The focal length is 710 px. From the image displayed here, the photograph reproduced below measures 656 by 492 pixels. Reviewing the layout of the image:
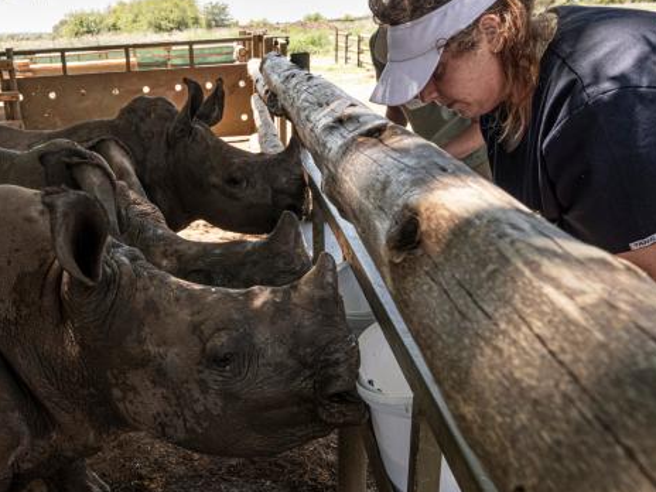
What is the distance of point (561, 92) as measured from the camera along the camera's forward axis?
8.47 ft

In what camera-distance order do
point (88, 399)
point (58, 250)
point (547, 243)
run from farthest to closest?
point (88, 399) → point (58, 250) → point (547, 243)

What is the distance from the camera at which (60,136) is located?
6.41 meters

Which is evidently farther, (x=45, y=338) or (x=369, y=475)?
(x=369, y=475)

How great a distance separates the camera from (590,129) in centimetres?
246

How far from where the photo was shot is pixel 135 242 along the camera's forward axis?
4.27 metres

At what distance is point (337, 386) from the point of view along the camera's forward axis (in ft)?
8.67

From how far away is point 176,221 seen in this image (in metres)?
6.88

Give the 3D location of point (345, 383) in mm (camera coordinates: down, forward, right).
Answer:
(515, 2649, 59)

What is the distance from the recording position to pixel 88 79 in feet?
53.1

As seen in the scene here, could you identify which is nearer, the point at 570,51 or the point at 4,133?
the point at 570,51

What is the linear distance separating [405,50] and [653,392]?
2078 mm

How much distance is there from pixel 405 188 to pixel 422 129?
16.6 feet

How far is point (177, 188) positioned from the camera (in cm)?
679

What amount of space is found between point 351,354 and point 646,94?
4.19ft

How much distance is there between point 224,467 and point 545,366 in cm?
380

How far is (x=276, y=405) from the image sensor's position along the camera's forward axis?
8.79ft

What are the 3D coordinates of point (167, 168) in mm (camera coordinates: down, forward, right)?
(-738, 6718, -1549)

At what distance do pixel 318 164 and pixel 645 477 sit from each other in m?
3.28

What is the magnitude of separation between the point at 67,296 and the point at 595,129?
1.94 meters

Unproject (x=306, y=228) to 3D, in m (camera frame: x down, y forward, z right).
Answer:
(-0.17, 7.39, -0.25)

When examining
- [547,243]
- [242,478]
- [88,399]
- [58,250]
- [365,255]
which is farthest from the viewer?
[242,478]
